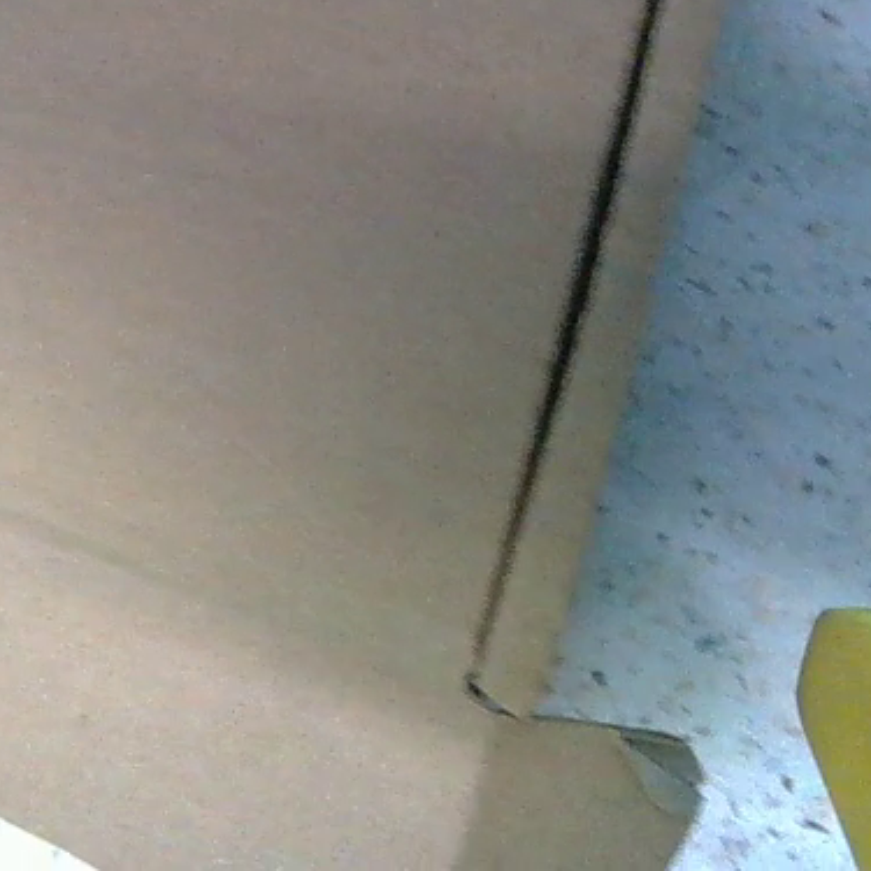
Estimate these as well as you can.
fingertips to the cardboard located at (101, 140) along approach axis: 96 mm
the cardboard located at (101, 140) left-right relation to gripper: Left
